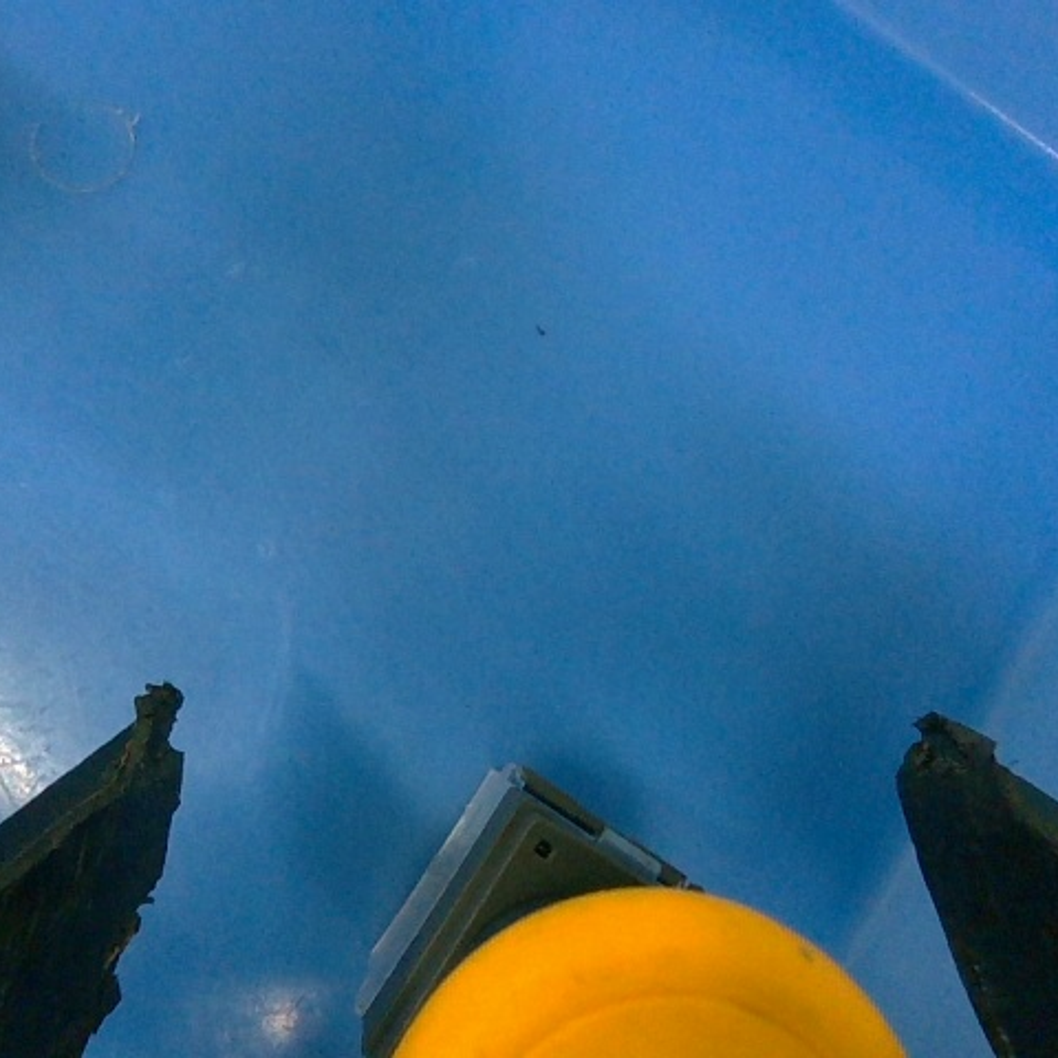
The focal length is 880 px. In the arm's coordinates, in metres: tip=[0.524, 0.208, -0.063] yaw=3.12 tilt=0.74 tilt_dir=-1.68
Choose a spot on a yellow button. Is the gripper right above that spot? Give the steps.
Yellow button: pixel (649, 975)
Going straight down, the gripper lands at: (507, 744)
Gap right in the picture: about 0.003 m
Gap up in the picture: about -0.017 m
Picture right, in the arm's axes = (cos(yaw), sin(yaw)) = (cos(3.12), sin(3.12)) = (-1.000, 0.022)
Picture up, in the arm's axes = (-sin(yaw), cos(yaw)) = (-0.022, -1.000)
Move = gap right * picture right + gap up * picture up = 0.003 * (-1.000, 0.022) + (-0.017) * (-0.022, -1.000) = (-0.003, 0.017) m
Target = tip + move = (0.524, 0.208) + (-0.003, 0.017) = (0.521, 0.225) m
Length of the move = sqrt((-0.003)^2 + 0.017^2) = 0.017 m
Lined up (within 0.02 m)? 0.017 < 0.02, so yes
